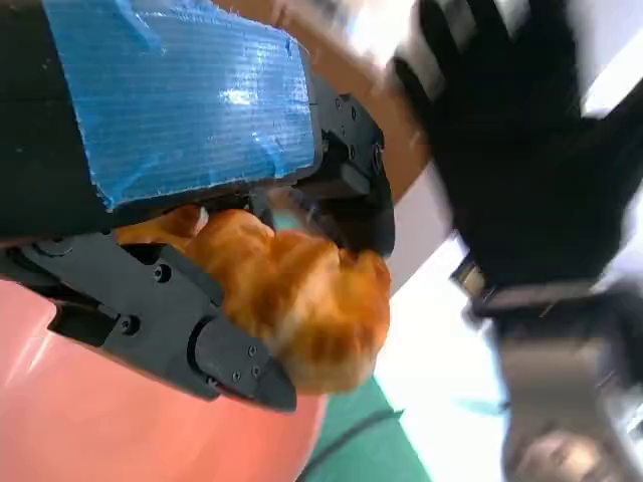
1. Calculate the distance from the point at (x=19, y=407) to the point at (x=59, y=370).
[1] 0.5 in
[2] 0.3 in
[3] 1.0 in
3
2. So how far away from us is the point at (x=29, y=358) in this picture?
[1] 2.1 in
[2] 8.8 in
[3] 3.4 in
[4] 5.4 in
2
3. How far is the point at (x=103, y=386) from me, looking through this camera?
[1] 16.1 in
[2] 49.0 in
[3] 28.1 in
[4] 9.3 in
4
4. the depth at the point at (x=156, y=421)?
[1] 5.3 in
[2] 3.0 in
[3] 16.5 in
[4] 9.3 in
4
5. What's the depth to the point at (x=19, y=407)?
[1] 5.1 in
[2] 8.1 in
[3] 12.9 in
2
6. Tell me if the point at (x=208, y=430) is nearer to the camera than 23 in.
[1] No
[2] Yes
2
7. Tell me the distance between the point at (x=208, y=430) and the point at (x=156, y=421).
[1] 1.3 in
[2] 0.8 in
1
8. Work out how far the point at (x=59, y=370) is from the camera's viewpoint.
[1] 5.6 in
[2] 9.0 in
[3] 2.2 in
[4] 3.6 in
2
